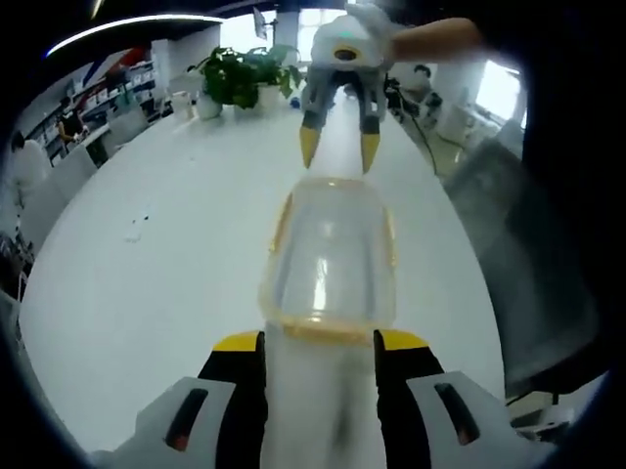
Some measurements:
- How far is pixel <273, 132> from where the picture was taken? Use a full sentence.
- Along the camera's viewing axis, pixel <273, 132> is 52.9 cm out.
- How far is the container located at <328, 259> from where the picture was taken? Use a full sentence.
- Along the camera's viewing axis, the container located at <328, 259> is 26.3 cm out.
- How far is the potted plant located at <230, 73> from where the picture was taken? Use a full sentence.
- Along the camera's viewing axis, the potted plant located at <230, 73> is 46.6 cm out.
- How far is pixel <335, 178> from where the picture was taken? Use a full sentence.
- Along the camera's viewing axis, pixel <335, 178> is 38.6 cm out.
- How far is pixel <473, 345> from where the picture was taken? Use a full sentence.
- Along the camera's viewing axis, pixel <473, 345> is 18.3 cm out.
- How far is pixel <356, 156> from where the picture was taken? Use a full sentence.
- Along the camera's viewing axis, pixel <356, 156> is 45.5 cm out.
